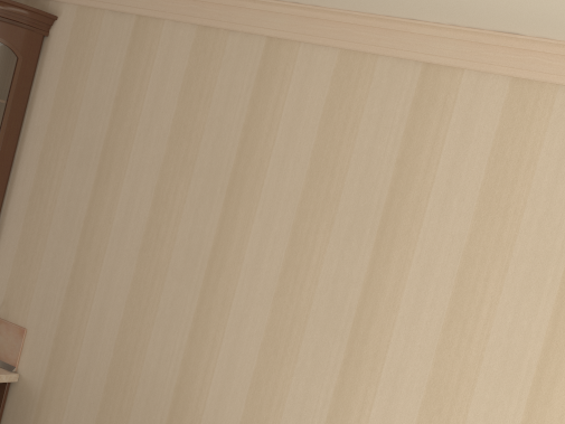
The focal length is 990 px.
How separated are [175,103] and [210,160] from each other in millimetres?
289

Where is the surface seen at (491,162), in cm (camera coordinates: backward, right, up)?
(-320, 66, 16)

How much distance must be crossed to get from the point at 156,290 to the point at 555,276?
1494 mm

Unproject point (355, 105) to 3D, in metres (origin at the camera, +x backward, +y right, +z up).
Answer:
(-3.45, 0.25, 0.37)

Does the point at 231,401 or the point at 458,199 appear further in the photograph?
the point at 231,401

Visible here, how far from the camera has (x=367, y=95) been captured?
3434mm

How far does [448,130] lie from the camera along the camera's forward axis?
3281 mm

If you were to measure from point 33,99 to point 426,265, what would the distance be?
1.90 m

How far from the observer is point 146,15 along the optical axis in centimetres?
392

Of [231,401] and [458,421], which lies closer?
[458,421]

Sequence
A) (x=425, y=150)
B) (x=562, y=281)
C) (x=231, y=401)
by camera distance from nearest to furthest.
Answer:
(x=562, y=281)
(x=425, y=150)
(x=231, y=401)

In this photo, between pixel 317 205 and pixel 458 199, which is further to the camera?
pixel 317 205

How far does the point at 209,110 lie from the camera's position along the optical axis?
12.3 feet

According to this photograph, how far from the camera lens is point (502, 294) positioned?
10.3ft

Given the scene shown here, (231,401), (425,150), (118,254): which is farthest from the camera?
(118,254)

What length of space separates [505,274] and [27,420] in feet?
6.74

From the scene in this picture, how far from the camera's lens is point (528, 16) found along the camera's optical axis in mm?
2891

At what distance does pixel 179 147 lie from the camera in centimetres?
379

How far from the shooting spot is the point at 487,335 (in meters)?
3.14

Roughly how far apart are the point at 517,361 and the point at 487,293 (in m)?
0.23

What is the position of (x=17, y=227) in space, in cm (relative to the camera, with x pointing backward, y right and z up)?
(-414, -112, -7)

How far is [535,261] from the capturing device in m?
3.10

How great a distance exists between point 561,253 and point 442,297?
1.30 ft
